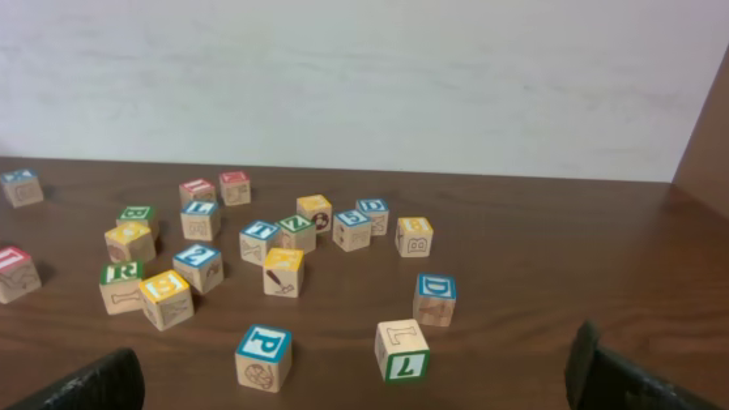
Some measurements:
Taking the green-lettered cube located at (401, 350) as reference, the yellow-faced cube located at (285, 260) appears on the left side in the photo.
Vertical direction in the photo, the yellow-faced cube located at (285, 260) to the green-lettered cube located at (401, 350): down.
